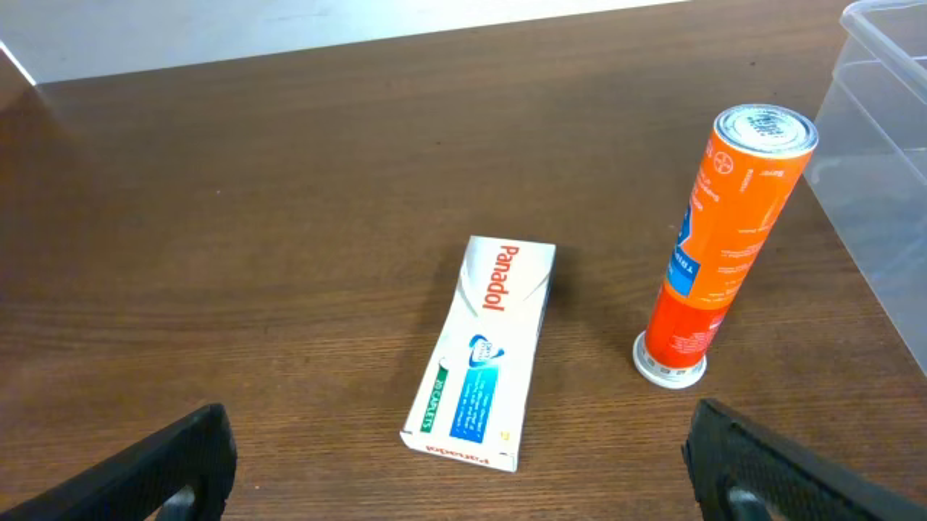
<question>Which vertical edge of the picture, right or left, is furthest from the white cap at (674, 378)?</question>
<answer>left</answer>
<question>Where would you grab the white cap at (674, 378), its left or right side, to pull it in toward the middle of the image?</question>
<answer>left</answer>
